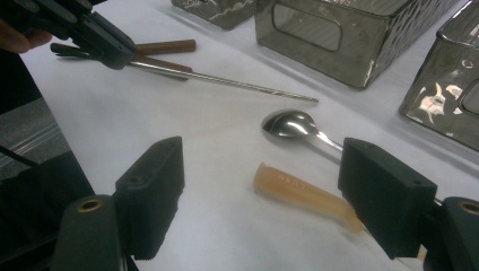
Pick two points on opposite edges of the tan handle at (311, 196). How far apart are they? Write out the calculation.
Physical size ≈ 1.5 cm
Endpoints: (307, 206), (315, 187)
Size in pixels = √((315 - 307)² + (206 - 187)²) = 21 px
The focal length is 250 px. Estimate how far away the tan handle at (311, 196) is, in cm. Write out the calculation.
Distance from the camera = focal length × physical size / size in pixels = 250 × 1.5 / 21 = 17.9 cm
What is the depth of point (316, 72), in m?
0.271
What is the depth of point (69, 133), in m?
0.254
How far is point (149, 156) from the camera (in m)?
0.082
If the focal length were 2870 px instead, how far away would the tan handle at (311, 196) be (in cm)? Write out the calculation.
Distance from the camera = focal length × physical size / size in pixels = 2870 × 1.5 / 21 = 205.0 cm
